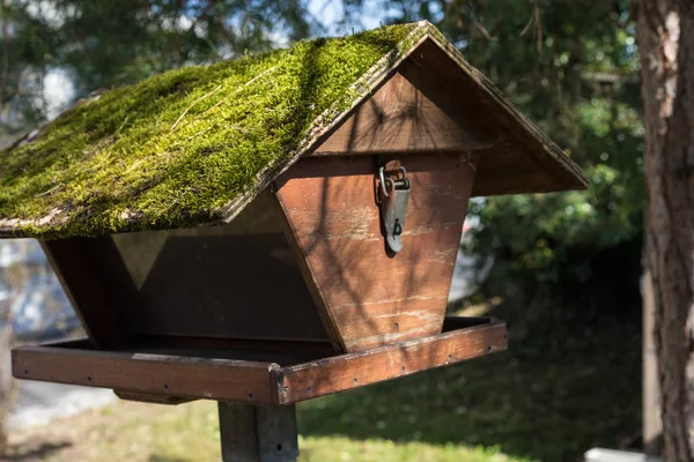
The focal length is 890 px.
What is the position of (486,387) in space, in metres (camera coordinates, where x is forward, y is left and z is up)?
(8.00, -1.25, -1.41)

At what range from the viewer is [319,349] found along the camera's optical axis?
224 centimetres

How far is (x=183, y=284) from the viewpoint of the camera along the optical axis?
99.4 inches

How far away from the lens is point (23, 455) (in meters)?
6.87

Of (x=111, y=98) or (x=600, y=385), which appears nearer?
(x=111, y=98)

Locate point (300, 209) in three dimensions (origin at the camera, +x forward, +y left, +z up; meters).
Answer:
(1.90, 0.10, 0.05)

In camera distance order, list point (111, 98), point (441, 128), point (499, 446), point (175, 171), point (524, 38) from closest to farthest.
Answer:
1. point (175, 171)
2. point (441, 128)
3. point (111, 98)
4. point (524, 38)
5. point (499, 446)

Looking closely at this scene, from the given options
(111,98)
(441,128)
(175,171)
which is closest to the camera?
(175,171)

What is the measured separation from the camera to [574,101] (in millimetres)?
4879

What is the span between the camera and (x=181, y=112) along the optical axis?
2188mm

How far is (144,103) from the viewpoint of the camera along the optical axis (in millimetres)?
2465

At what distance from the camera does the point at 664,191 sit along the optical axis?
10.3ft

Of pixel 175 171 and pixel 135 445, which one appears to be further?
pixel 135 445

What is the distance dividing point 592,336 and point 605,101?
12.3 ft

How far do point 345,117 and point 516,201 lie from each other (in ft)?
17.5

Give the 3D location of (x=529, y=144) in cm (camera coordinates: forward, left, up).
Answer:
(235, -48, 23)

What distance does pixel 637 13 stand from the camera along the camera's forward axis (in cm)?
324

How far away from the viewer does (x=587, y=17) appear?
4.28 metres

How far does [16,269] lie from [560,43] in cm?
454

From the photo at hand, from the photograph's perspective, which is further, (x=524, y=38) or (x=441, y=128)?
(x=524, y=38)

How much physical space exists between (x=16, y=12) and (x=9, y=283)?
9.09 feet

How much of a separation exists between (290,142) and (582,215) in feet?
19.0

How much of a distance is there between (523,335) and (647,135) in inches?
238
